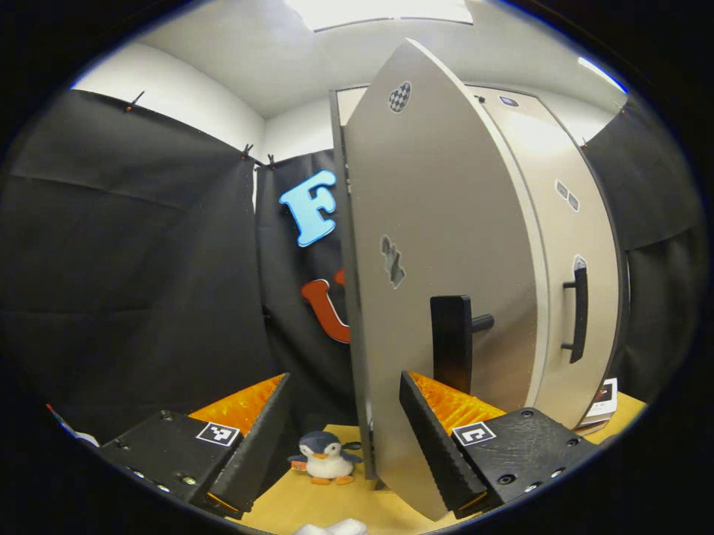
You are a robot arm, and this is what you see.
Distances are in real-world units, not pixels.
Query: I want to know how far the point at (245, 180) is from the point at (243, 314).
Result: 62.6 cm
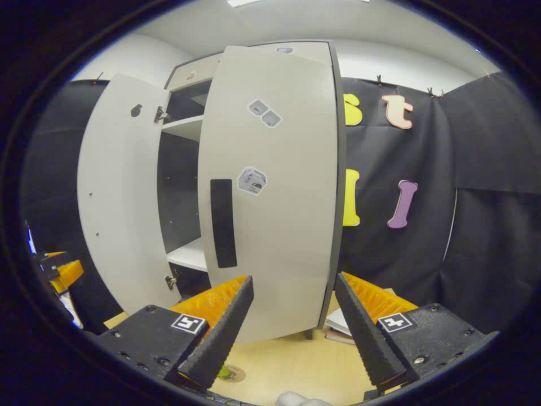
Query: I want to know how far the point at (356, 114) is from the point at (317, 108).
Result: 67.3 cm
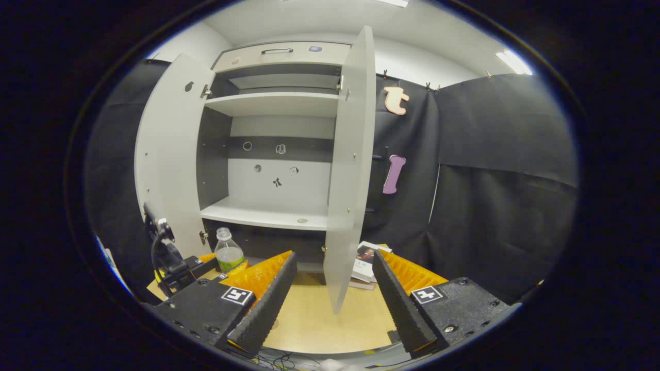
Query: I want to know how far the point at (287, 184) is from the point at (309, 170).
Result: 12.3 cm
